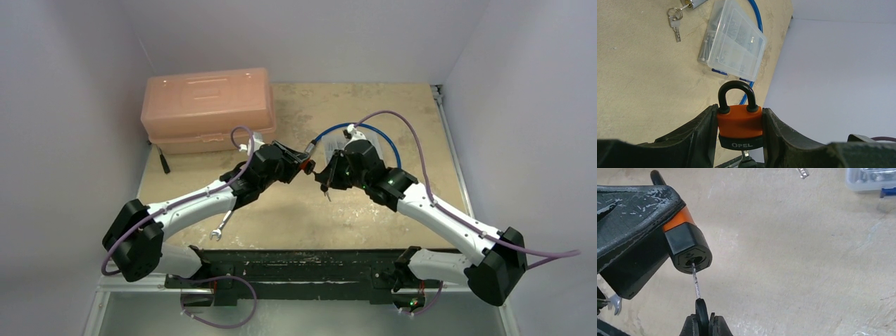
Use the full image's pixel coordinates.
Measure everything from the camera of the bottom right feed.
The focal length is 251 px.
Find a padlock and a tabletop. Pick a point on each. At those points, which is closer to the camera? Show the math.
Padlock: pixel (688, 248), depth ≈ 14.0 cm
Tabletop: pixel (836, 279), depth ≈ 26.7 cm
Compare the depths: 14.0 < 26.7
Answer: padlock
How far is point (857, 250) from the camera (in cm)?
25.4
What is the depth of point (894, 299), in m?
0.239
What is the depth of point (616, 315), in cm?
48.2
